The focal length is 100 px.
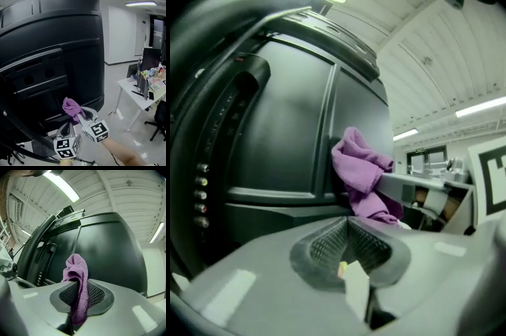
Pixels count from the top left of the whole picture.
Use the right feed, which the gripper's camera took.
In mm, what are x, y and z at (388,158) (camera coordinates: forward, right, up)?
(134, 73, 13)

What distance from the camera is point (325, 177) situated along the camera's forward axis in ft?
0.532

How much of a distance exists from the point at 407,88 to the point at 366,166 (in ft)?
7.484

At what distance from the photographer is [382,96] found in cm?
32.1

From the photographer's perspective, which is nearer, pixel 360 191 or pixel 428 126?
pixel 360 191

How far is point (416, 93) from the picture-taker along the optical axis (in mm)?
1350

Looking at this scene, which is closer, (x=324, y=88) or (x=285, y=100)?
(x=285, y=100)

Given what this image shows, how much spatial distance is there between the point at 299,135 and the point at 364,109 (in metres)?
0.195

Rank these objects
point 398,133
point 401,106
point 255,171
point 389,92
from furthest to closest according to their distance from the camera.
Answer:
point 398,133 → point 401,106 → point 389,92 → point 255,171

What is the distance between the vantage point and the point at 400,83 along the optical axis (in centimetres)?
126.5

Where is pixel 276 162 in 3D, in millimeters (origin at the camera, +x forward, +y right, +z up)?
(127, -85, 8)

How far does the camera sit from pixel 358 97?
0.238m

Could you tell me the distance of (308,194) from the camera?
5.82 inches

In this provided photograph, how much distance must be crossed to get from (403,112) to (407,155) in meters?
2.185

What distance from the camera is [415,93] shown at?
135.2cm

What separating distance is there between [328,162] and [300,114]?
3.77 inches

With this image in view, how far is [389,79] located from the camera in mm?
1258

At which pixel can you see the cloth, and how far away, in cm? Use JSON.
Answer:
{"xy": [362, 174], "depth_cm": 13.0}
